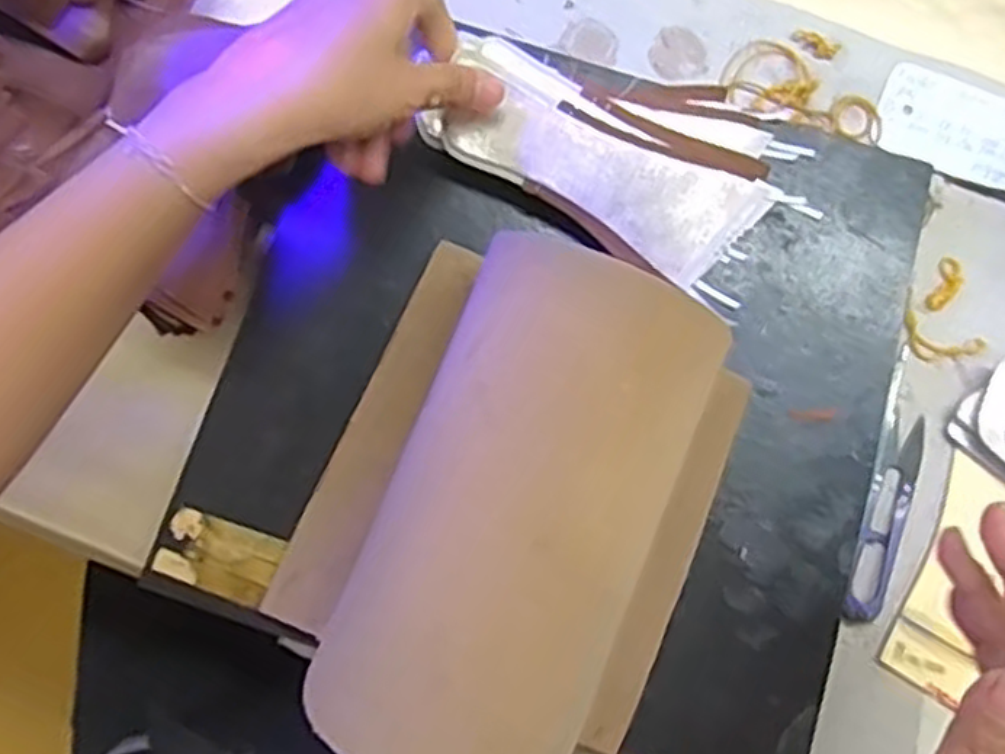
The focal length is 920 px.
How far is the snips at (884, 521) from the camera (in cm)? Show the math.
Edge pixels: (916, 418), (861, 625)
True size ≈ 10.3 cm
Size in pixels = √((916 − 861)² + (625 − 418)²) = 214 px
Distance from the camera = focal length × true size / size in pixels = 920 × 10.3 / 214 = 44.3 cm
